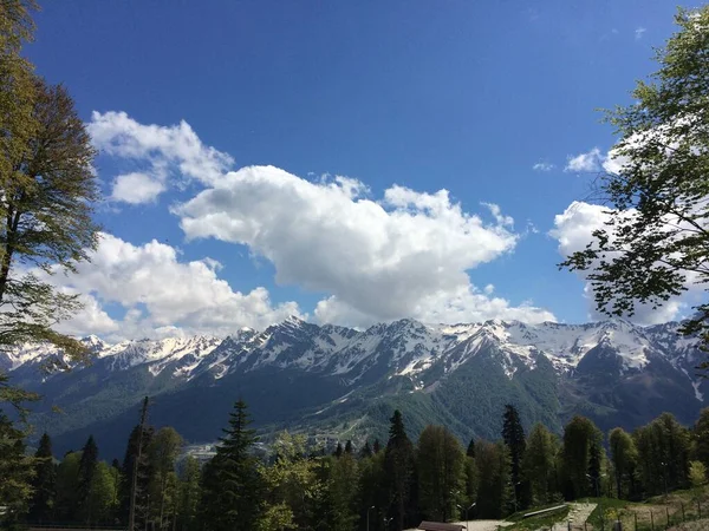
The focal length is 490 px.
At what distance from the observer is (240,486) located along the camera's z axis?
39469 mm

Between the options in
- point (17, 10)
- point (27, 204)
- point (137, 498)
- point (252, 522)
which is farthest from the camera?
point (137, 498)

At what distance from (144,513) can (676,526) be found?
65.7 m

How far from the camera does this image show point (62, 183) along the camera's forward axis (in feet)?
48.0

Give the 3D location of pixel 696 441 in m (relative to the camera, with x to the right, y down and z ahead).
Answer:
(52.44, 27.08, 74.75)

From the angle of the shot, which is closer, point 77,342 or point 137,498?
point 77,342

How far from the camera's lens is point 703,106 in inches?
439

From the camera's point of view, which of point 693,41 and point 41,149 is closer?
point 693,41

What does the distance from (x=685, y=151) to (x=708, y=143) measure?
1.49ft

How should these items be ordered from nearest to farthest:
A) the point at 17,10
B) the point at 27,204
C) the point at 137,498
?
the point at 17,10
the point at 27,204
the point at 137,498

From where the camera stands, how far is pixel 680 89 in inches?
465

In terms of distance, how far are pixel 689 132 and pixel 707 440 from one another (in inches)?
3143

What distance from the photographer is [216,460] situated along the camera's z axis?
4100 centimetres

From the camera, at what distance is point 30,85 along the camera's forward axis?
36.8 feet

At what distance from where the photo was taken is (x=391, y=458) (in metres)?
78.0

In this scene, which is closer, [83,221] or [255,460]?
[83,221]

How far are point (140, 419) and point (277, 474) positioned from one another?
39.7ft

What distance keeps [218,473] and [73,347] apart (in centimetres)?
3025

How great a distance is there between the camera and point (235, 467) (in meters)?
40.3

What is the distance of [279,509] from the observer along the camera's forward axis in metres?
38.2

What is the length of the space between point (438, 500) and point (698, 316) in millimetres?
69231

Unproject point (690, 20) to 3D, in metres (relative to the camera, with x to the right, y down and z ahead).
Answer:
(8.18, -5.97, 11.87)

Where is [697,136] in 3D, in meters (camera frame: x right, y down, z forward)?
(8.13, -3.07, 11.55)
